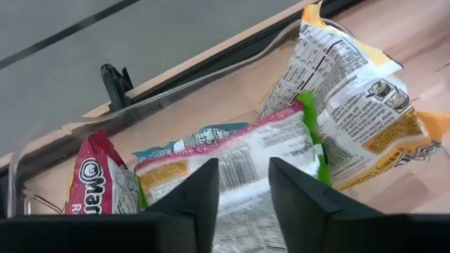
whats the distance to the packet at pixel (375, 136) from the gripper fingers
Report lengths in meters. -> 0.082 m.
